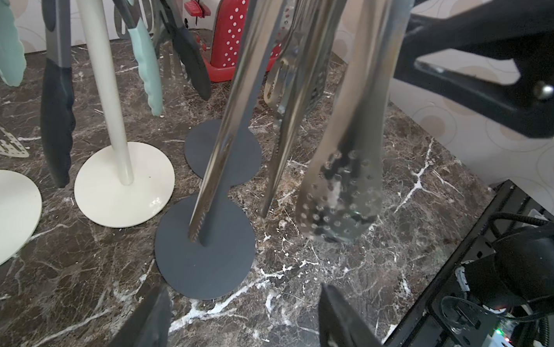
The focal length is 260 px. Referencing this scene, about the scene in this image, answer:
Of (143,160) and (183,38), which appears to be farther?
(143,160)

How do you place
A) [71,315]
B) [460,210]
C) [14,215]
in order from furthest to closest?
[460,210]
[14,215]
[71,315]

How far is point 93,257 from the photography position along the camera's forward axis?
0.313 metres

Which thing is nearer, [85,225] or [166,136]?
[85,225]

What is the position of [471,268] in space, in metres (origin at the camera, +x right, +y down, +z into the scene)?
(0.291, 0.132, 0.454)

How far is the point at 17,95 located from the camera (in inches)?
15.26

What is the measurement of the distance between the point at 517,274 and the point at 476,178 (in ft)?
0.980

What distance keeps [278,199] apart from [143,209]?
0.694ft

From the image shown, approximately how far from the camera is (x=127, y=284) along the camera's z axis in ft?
1.022

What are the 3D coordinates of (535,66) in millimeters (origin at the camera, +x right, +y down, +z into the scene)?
(108, -43, 123)

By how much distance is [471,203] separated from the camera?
0.581 m

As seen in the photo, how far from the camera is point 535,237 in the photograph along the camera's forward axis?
0.369m

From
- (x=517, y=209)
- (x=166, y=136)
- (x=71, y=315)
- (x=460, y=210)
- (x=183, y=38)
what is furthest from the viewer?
(x=517, y=209)

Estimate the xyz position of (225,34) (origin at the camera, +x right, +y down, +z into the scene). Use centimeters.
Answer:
(-9.8, -24.3, 46.4)

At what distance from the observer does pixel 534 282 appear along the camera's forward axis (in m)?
0.367

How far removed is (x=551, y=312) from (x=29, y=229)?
653 mm

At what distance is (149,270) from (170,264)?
1.05 inches

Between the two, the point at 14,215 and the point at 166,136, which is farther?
the point at 166,136

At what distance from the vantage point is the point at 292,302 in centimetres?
36.8

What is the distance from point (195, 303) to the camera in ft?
1.075

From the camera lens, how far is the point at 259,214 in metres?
0.422

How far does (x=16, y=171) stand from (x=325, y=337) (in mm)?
456

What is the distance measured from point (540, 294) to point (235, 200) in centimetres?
38.9
